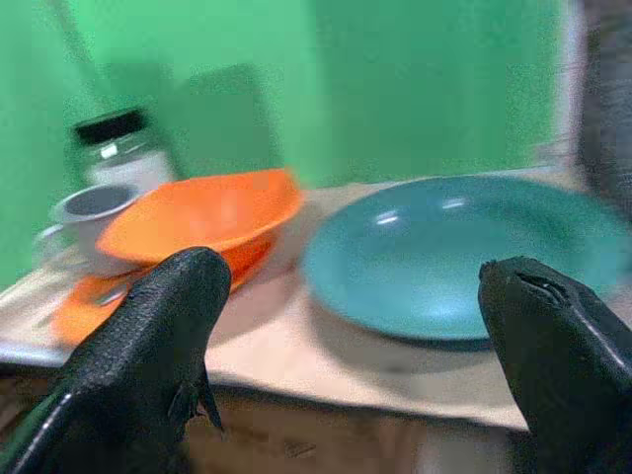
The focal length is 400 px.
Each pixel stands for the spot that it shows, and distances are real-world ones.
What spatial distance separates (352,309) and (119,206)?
0.268m

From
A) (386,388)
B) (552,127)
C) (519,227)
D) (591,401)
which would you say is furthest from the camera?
(552,127)

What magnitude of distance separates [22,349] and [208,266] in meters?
0.377

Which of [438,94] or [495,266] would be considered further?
[438,94]

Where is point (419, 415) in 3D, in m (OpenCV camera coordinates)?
(0.055, 0.098, 0.219)

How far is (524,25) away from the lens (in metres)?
0.395

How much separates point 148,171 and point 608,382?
571mm

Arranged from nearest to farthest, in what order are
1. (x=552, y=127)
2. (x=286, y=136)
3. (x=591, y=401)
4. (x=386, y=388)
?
(x=591, y=401)
(x=386, y=388)
(x=552, y=127)
(x=286, y=136)

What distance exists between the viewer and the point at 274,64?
0.489 meters

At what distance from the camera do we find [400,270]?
33.1 cm

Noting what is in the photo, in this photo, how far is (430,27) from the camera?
42.0cm

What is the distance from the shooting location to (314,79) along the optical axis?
1.586ft

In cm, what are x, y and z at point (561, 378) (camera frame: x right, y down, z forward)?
(4.2, 2.4, 6.9)

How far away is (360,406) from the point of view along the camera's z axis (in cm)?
23.4

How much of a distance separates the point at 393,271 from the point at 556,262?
0.117 metres

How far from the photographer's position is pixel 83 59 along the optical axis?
0.568 m

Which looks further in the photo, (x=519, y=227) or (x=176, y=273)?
(x=519, y=227)

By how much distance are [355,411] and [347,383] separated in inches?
0.70

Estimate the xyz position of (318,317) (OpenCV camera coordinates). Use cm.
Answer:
(-0.1, 6.2, 30.9)

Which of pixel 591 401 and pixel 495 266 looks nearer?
pixel 591 401

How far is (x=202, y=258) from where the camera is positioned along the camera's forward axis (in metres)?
0.086

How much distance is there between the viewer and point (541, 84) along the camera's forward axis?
1.364 feet
